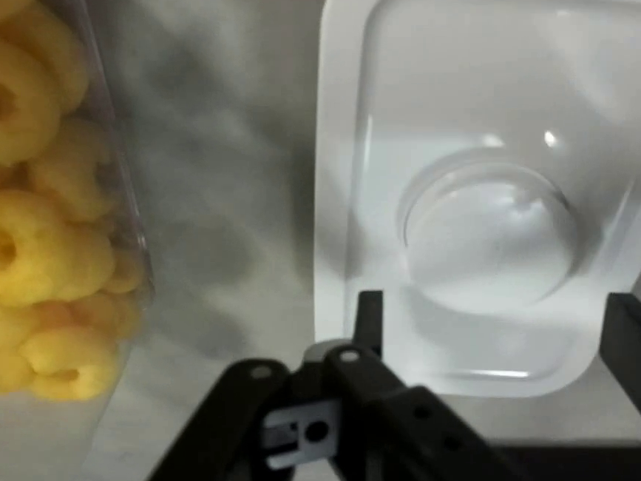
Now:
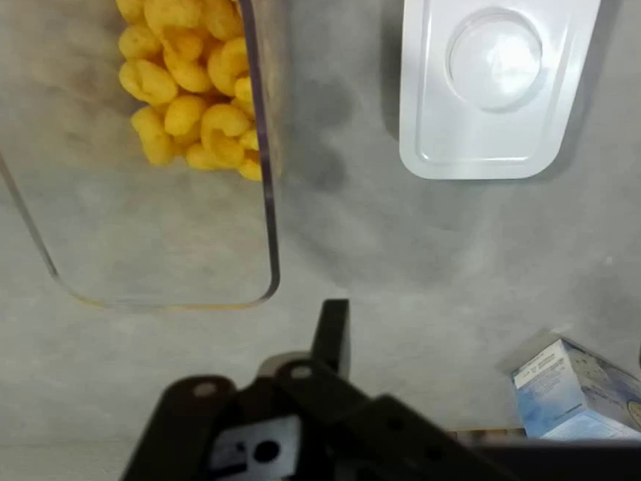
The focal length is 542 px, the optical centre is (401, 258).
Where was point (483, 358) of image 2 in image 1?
out of view
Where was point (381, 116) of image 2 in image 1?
[298, 277]
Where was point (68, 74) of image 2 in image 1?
out of view
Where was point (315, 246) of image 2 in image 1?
hidden
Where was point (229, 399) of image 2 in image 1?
on the gripper
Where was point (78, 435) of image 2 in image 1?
out of view
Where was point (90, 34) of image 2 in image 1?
out of view
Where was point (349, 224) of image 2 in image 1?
hidden
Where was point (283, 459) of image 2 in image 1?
on the gripper
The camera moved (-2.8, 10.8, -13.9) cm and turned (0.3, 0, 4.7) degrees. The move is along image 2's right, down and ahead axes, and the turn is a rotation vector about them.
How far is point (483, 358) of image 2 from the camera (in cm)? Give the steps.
In image 1: out of view, so can't triangulate
Depth ≈ 54.8 cm
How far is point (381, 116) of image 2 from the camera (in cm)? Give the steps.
In image 1: (298, 277)
Lens distortion: small
Corrected for the turn = (298, 277) rotated by (-0.3, 0, -4.7) degrees = (300, 288)
Shift in y = 288 - 116 = 172 px
Pixels from centre = 288 - 258 = 30 px
Depth = (focal length * move down - pixels from centre * move ahead) / shift = (542 * 10.8 - 30 * (-13.9)) / 172 = (5853.6 - (-417)) / 172 = 6270.6 / 172 = 36.5 cm
